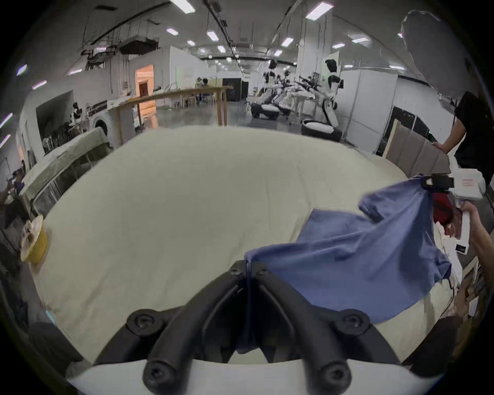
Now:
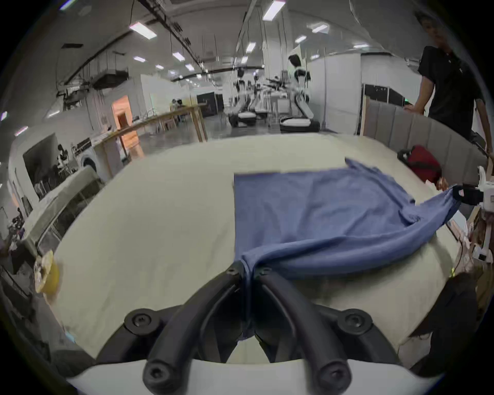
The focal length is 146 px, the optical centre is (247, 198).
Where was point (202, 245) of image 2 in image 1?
[207, 247]
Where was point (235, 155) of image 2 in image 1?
[256, 148]
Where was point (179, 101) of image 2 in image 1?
[204, 80]
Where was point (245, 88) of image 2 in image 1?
[274, 81]
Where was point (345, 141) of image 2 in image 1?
[370, 160]
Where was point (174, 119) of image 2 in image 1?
[195, 97]
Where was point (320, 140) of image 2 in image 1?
[344, 152]
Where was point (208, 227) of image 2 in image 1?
[218, 226]
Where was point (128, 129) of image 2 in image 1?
[147, 98]
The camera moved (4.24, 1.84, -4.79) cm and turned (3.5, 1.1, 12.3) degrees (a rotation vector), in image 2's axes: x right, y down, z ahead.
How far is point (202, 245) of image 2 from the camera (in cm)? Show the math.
Same point in image 1: (207, 247)
Lens distortion: small
Without the rotation = (207, 247) rotated by (-3.5, -1.1, -12.3) degrees = (216, 265)
Disparity in y = 265 - 245 = 20 px
Pixels from centre = 265 - 198 = 67 px
Depth = (focal length · move down - pixels from centre · move ahead) / disparity = (146 · 1.84 - 67 · (-4.79)) / 20 = (268.64 - (-320.93)) / 20 = 589.57 / 20 = 29.5 cm
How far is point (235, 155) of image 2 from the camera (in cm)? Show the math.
Same point in image 1: (256, 148)
Lens distortion: small
Without the rotation = (256, 148) rotated by (-3.5, -1.1, -12.3) degrees = (243, 157)
Disparity in x = 243 - 235 = 8 px, too small to triangulate
Depth by eye ≈ 69.1 cm
